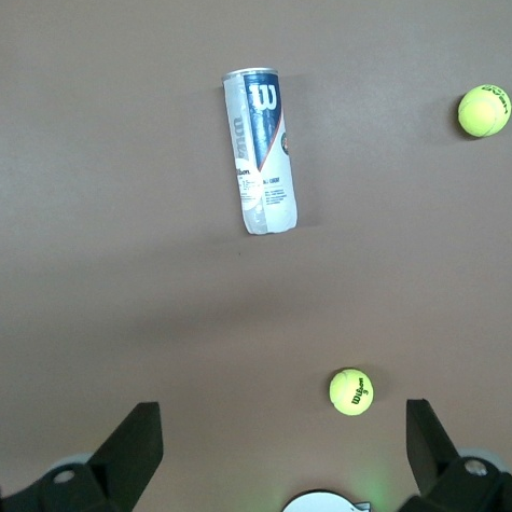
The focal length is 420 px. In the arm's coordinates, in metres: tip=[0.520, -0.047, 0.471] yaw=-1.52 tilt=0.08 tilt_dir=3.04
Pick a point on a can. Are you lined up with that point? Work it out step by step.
Can: pixel (252, 91)
Where the gripper would land: (305, 233)
Offset right in the picture ≈ -0.060 m
Offset up in the picture ≈ 0.189 m
Picture right, in the arm's axes = (cos(yaw), sin(yaw)) = (cos(-1.52), sin(-1.52)) = (0.051, -0.999)
Picture up, in the arm's axes = (-sin(yaw), cos(yaw)) = (0.999, 0.051)
Move = offset right × picture right + offset up × picture up = -0.060 × (0.051, -0.999) + 0.189 × (0.999, 0.051) = (0.186, 0.070) m
Goal = tip + move = (0.520, -0.047) + (0.186, 0.070) = (0.706, 0.023) m
Distance to move = √(0.186² + 0.070²) = 0.199 m
Lined up (within 0.02 m)? 0.199 ≥ 0.02, so no
